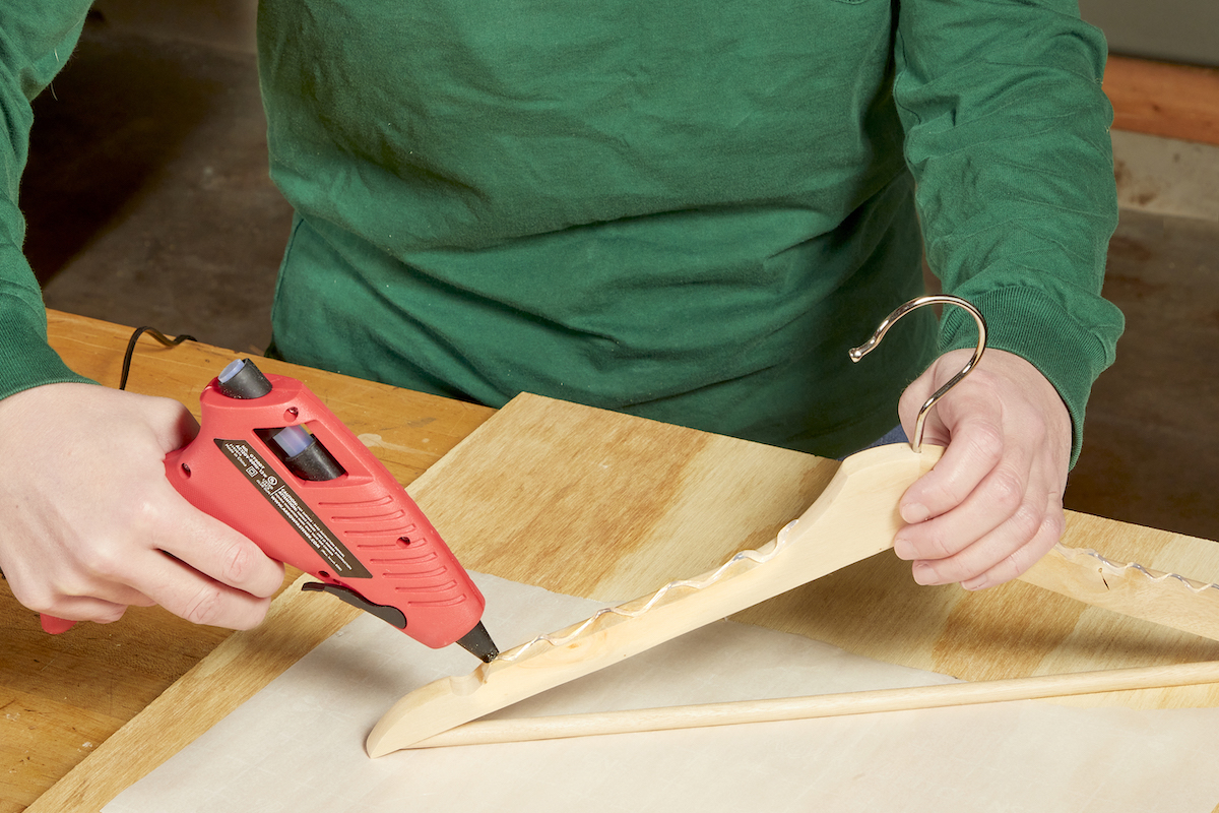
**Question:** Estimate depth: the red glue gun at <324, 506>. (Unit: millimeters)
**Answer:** Around 639 mm

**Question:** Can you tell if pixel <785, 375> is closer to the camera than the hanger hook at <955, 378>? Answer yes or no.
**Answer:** No

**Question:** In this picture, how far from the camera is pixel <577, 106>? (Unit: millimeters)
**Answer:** Around 836 mm

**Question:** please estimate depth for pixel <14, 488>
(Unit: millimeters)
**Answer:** Around 634 mm

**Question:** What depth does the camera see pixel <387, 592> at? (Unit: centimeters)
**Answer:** Around 66.2 cm

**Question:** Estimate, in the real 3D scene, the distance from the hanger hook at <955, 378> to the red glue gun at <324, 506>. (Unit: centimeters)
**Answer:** Around 23.8 cm

